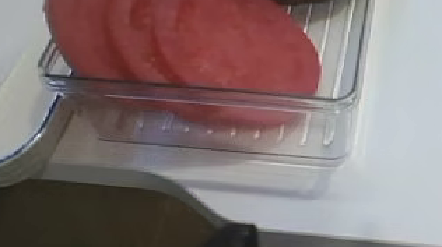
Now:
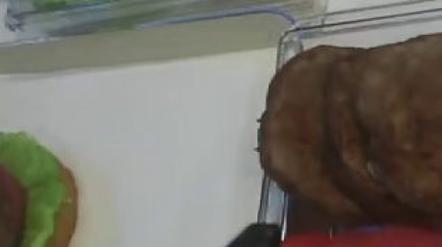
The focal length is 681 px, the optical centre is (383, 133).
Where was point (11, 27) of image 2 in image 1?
out of view
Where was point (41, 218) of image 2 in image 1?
out of view
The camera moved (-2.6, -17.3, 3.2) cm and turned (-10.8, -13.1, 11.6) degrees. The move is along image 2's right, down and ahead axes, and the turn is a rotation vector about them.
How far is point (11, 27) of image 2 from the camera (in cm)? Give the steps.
Same point in image 1: out of view, so can't triangulate
Depth by eye ≈ 41.3 cm
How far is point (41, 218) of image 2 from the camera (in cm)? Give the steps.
Same point in image 1: out of view, so can't triangulate
Depth by eye ≈ 36.8 cm
